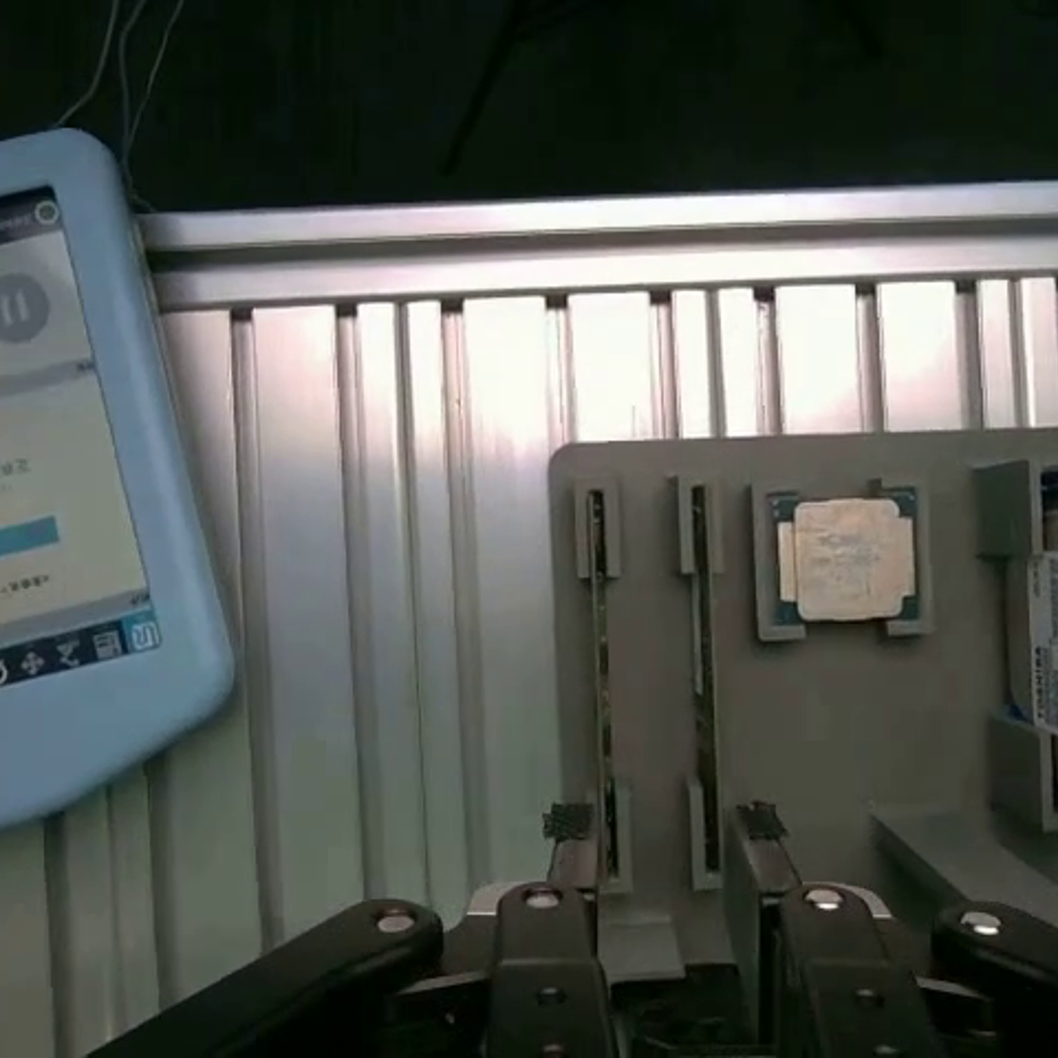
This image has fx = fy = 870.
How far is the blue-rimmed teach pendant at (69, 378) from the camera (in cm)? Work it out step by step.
Real size ≈ 22.8 cm
Opposite edges: (69, 131), (69, 801)
Apparent size = 801 − 131 = 670 px
Distance = focal length × real size / apparent size = 870 × 22.8 / 670 = 29.6 cm
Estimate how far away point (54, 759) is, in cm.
28.6
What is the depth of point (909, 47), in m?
1.163
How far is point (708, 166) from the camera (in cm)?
113.7
